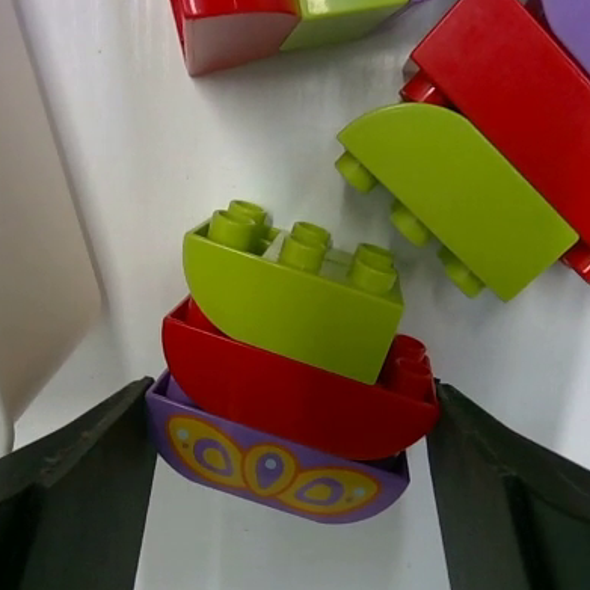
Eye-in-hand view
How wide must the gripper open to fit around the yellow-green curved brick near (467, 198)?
23 mm
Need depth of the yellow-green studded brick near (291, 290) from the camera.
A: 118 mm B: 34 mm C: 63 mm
A
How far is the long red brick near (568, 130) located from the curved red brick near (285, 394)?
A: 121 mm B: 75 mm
B
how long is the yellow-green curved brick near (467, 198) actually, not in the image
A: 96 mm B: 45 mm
B
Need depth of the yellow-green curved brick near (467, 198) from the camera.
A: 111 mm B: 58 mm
A
